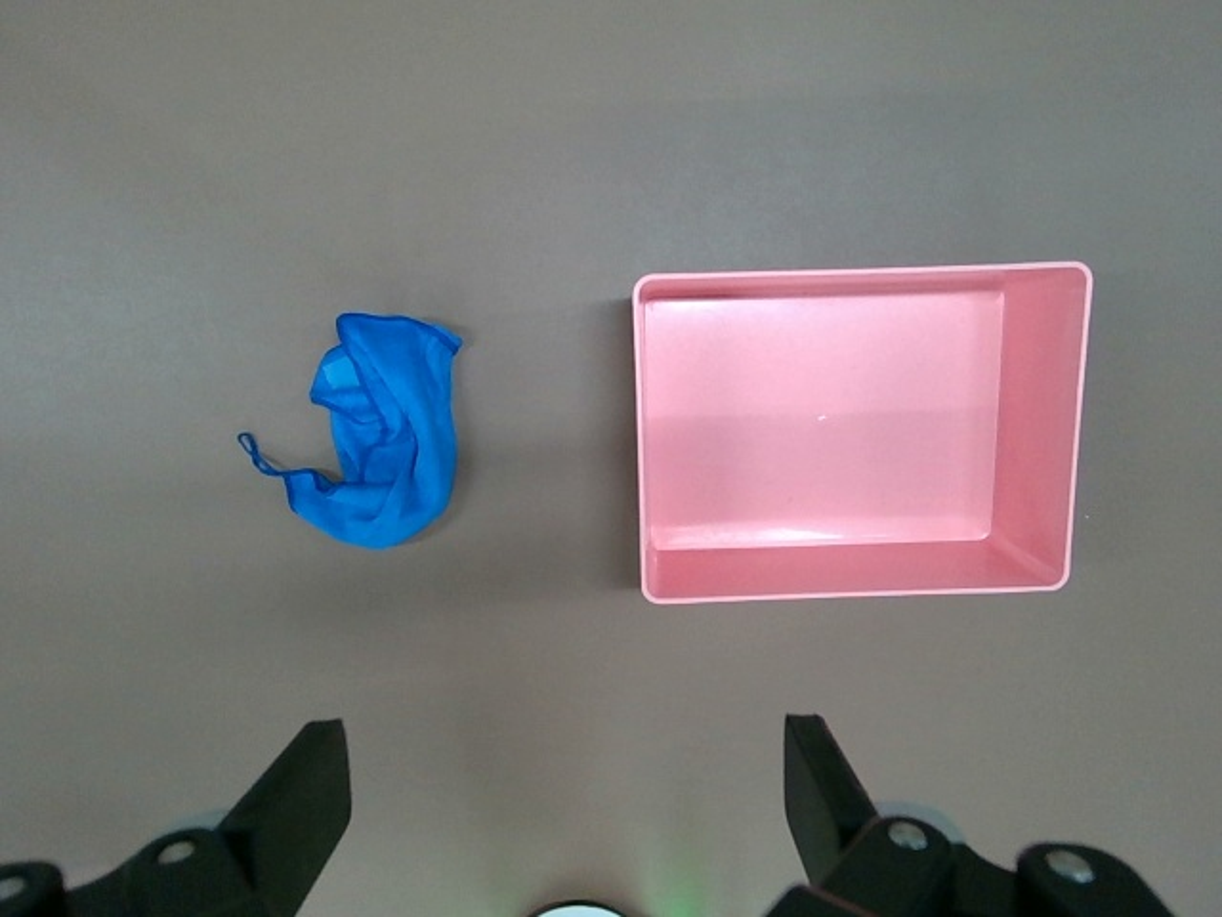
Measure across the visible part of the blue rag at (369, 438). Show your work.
True size ≈ 20.6 cm
Edges: (302, 519), (456, 336)
Size in pixels = √((456 - 302)² + (519 - 336)²) = 239 px
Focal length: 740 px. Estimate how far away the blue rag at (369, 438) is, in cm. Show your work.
Distance = focal length · true size / size in pixels = 740 · 20.6 / 239 = 63.8 cm
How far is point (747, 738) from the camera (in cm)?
68.7
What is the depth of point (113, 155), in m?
0.60
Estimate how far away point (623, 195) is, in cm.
60.0
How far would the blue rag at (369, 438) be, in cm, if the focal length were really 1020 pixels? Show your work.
Distance = focal length · true size / size in pixels = 1020 · 20.6 / 239 = 87.9 cm
